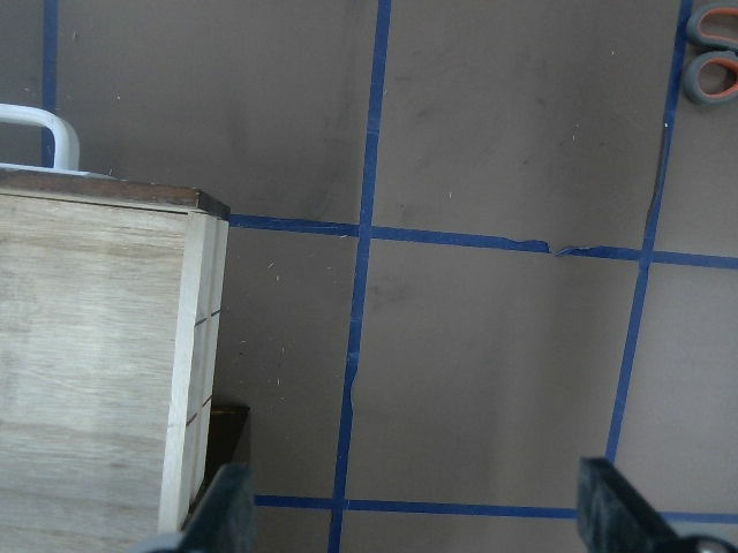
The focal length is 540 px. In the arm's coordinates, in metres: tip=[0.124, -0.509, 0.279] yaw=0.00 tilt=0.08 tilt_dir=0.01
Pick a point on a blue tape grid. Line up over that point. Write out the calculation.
Blue tape grid: at (44, 154)
Where the gripper would land: (361, 314)
Gap right in the image ≈ -0.238 m
Gap up in the image ≈ 0.131 m
Image right, in the arm's axes = (cos(yaw), sin(yaw)) = (cos(0.00), sin(0.00)) = (1.000, 0.000)
Image up, in the arm's axes = (-sin(yaw), cos(yaw)) = (0.000, 1.000)
Move = gap right * image right + gap up * image up = -0.238 * (1.000, 0.000) + 0.131 * (0.000, 1.000) = (-0.238, 0.131) m
New position = tip + move = (0.124, -0.509) + (-0.238, 0.131) = (-0.114, -0.378) m
Length of the move = sqrt((-0.238)^2 + 0.131^2) = 0.272 m
Already lined up (within 0.02 m)? 0.272 >= 0.02, so no
